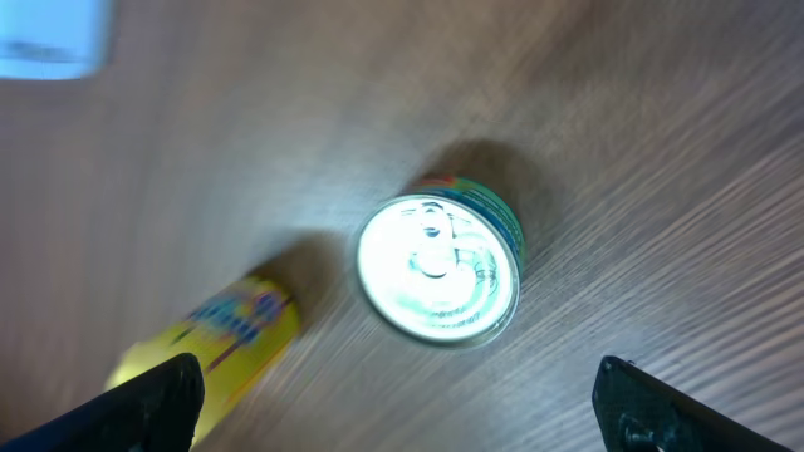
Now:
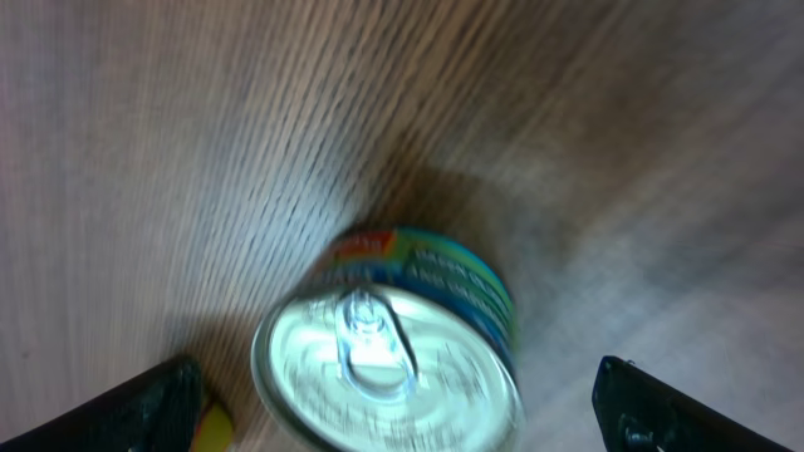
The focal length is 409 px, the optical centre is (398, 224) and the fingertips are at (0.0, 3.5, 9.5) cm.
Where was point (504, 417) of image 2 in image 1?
[507, 302]
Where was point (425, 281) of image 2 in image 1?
[473, 202]
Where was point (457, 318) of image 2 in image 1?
[490, 225]
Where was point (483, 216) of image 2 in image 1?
[513, 177]
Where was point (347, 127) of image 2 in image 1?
[438, 109]
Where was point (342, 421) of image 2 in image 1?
[399, 296]
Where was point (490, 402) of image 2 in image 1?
[500, 291]
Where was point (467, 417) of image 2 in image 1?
[483, 301]
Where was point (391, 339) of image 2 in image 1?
[447, 236]
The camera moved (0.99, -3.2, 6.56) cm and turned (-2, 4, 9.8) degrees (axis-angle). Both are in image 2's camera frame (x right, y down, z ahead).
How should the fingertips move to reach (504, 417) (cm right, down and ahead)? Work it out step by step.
Match in image 1: (507, 302)
Lens distortion: small
Corrected for the turn = (507, 302) rotated by (2, -4, -9.8) degrees = (487, 269)
Shift in y = 269 - 417 = -148 px
Pixels from centre = 269 - 224 = 45 px
Depth = (focal length * move down - pixels from centre * move ahead) / shift = (409 * (-3.2) - 45 * 6.56) / (-148) = (-1308.8 - 295.2) / (-148) = -1604 / (-148) = 10.8 cm
Right of the camera = (x - centre x) * depth / focal length = (504 - 398) * 10.8 / 409 = 2.8 cm
Down from the camera = (y - centre y) * depth / focal length = (417 - 224) * 10.8 / 409 = 5.1 cm
From the fingertips = (right, down, depth) - fingertips = (2.8, 5.1, 10.8) - (0.0, 3.5, 9.5) = (2.8, 1.6, 1.3) cm
Would the fingertips close on that exact spot? no
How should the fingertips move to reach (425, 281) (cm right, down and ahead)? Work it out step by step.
Match in image 1: (473, 202)
Lens distortion: small
Corrected for the turn = (473, 202) rotated by (2, -4, -9.8) degrees = (438, 178)
Shift in y = 178 - 281 = -103 px
Pixels from centre = 178 - 224 = -46 px
Depth = (focal length * move down - pixels from centre * move ahead) / shift = (409 * (-3.2) - (-46) * 6.56) / (-103) = (-1308.8 - (-301.76)) / (-103) = -1007.04 / (-103) = 9.8 cm
Right of the camera = (x - centre x) * depth / focal length = (425 - 398) * 9.8 / 409 = 0.6 cm
Down from the camera = (y - centre y) * depth / focal length = (281 - 224) * 9.8 / 409 = 1.4 cm
From the fingertips = (right, down, depth) - fingertips = (0.6, 1.4, 9.8) - (0.0, 3.5, 9.5) = (0.6, -2.1, 0.3) cm
Would the fingertips close on that exact spot? maybe
